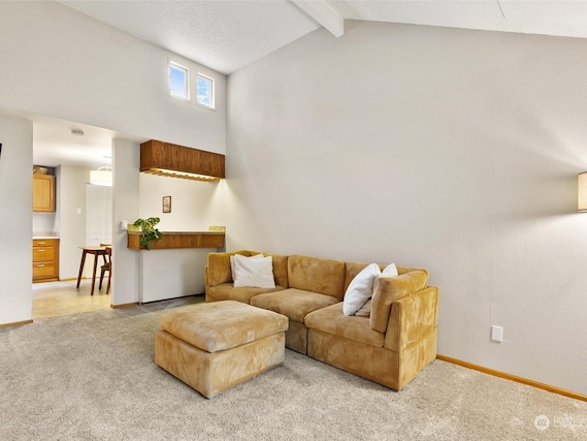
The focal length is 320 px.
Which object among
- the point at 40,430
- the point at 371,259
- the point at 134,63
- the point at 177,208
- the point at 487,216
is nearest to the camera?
the point at 40,430

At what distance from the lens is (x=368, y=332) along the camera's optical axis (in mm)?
2448

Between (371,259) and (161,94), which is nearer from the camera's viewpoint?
(371,259)

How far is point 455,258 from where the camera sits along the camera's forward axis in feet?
9.66

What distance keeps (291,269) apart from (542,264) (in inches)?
95.3

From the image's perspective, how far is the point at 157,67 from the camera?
4403 millimetres

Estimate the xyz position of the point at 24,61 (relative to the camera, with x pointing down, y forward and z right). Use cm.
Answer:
(-168, 324, -284)

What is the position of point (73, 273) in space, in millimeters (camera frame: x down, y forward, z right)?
(1087, 6392, -4549)

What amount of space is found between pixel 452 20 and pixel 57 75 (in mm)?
4082

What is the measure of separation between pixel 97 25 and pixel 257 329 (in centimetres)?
409

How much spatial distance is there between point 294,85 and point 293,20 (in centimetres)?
75

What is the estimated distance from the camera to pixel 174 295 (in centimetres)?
492

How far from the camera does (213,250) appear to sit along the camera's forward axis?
17.8ft

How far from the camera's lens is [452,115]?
9.81 feet

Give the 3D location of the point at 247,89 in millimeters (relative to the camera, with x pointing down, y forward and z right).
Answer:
(-2062, 4981, -738)

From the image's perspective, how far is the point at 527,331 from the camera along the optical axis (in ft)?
8.44

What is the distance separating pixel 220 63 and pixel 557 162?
4462mm

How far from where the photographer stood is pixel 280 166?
4.46 metres

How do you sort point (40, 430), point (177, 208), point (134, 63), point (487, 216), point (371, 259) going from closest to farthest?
point (40, 430), point (487, 216), point (371, 259), point (134, 63), point (177, 208)

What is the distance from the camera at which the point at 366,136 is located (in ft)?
11.7

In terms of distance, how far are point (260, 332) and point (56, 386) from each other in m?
1.51

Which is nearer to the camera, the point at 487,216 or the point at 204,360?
the point at 204,360

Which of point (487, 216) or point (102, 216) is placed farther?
point (102, 216)
